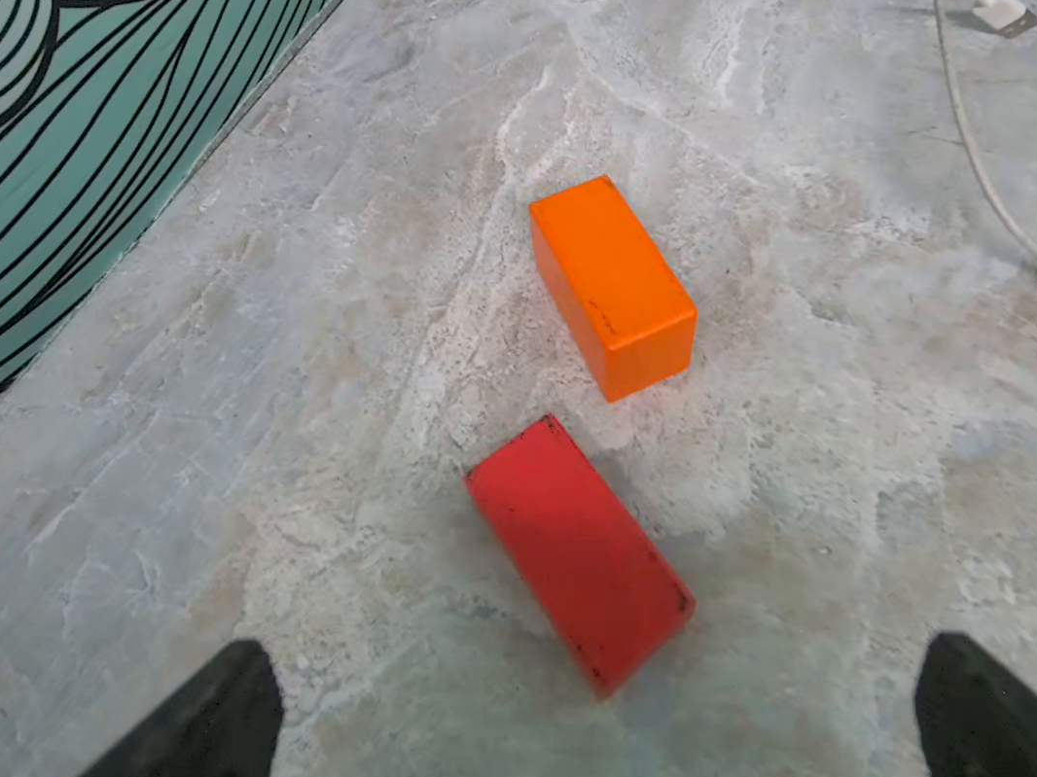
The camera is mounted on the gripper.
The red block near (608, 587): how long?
approx. 61 millimeters
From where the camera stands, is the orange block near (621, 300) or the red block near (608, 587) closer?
the red block
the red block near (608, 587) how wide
approx. 29 millimeters
